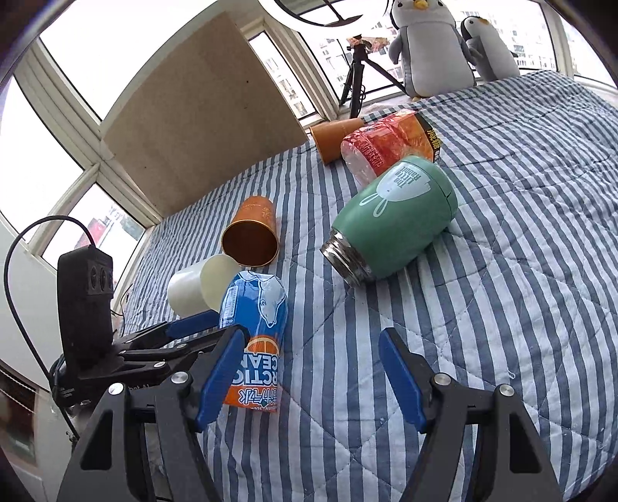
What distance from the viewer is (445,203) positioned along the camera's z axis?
171mm

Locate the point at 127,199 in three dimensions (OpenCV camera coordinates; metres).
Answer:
(-0.684, -0.255, 0.674)

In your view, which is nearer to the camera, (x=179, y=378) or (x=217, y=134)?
(x=179, y=378)

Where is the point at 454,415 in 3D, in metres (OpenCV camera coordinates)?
(0.044, 0.045, 0.053)

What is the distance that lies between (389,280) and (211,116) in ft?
1.80

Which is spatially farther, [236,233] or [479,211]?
[236,233]

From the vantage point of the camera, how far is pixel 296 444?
163mm

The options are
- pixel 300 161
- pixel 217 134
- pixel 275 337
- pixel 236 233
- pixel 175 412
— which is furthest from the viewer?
pixel 217 134

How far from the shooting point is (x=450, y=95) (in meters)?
0.33

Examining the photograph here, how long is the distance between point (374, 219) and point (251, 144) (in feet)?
1.55

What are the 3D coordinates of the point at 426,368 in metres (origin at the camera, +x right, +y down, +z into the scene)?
(0.045, 0.039, 0.078)

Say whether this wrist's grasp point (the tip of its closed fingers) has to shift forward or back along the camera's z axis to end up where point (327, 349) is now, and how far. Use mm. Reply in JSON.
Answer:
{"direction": "forward", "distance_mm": 73}

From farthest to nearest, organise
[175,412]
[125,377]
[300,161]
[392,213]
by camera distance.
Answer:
[300,161], [392,213], [125,377], [175,412]

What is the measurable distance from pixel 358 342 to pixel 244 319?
0.317ft

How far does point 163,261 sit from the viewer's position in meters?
0.51

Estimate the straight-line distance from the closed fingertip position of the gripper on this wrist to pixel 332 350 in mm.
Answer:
81

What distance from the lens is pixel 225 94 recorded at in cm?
41.9

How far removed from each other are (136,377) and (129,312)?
53.3 cm

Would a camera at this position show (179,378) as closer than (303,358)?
Yes

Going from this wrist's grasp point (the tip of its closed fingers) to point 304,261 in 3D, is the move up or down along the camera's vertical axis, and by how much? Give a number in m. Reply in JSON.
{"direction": "up", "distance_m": 0.044}

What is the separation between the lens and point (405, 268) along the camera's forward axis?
0.21 metres

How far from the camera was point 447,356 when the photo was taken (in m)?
0.15

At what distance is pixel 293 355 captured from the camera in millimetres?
215

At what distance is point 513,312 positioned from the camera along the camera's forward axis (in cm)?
13.6

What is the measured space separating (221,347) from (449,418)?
0.09 m

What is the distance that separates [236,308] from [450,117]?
44.2 centimetres

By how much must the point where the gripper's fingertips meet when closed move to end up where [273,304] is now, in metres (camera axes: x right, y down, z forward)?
(-0.033, -0.004, 0.075)
